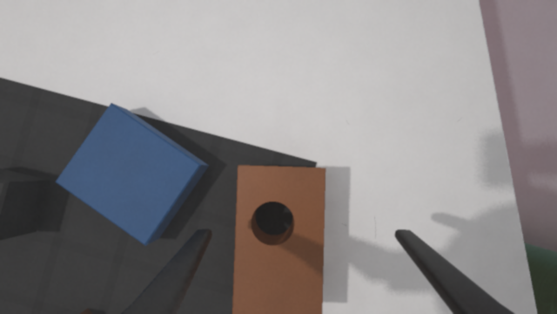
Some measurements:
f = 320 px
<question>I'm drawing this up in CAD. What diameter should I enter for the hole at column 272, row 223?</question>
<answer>0.9 in.</answer>
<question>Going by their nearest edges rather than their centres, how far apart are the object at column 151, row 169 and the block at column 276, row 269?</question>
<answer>0.8 in.</answer>
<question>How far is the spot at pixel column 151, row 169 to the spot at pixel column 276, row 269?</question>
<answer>3.4 in.</answer>
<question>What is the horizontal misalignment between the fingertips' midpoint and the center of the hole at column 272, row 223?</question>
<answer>0.6 in.</answer>
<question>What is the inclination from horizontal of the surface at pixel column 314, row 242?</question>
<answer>0°.</answer>
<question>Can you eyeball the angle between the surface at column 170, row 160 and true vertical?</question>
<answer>90°.</answer>
